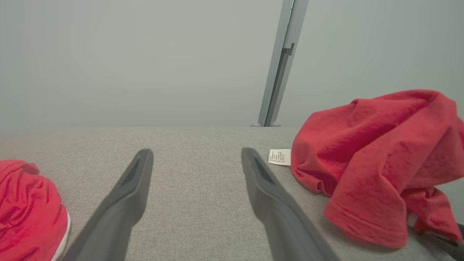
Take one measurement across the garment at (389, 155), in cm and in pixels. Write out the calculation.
True span ≈ 15.7 cm
Edges: (383, 95), (400, 247)
Span in pixels = √((400 - 383)² + (247 - 95)²) = 153 px
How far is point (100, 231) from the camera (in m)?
0.064
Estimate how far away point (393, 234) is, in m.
0.197
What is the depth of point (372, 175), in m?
0.193
